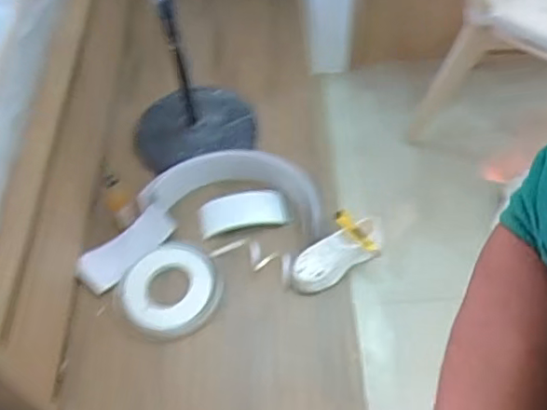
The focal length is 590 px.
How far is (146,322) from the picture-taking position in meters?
1.422

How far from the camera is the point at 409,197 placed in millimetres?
1743

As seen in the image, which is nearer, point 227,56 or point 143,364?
point 143,364

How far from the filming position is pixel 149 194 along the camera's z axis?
1.553 m

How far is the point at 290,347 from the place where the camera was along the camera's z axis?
56.57 inches

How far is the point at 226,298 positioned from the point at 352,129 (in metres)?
0.675

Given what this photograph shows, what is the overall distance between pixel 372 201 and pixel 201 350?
2.208ft

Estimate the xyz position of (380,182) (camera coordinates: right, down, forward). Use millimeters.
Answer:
(318, -68, 1746)

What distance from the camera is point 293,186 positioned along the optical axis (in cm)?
162.6

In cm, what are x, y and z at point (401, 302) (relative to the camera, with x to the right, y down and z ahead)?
(30.8, 23.5, 141.8)

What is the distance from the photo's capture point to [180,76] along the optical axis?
176.5cm

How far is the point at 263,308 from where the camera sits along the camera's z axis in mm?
1484

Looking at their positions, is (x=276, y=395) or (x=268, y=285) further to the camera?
(x=268, y=285)

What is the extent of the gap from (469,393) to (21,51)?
129.8cm

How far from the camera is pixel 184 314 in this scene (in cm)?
144.5

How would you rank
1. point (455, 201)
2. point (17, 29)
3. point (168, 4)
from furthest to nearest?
point (455, 201), point (168, 4), point (17, 29)

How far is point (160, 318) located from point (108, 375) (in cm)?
18.2

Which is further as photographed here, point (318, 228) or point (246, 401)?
point (318, 228)

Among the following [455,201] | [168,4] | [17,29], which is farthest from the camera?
[455,201]

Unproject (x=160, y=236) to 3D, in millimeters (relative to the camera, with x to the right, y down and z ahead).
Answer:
(-292, 81, 1522)

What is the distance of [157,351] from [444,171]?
0.976m

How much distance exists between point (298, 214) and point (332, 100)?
0.478 metres

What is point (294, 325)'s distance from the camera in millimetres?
1462
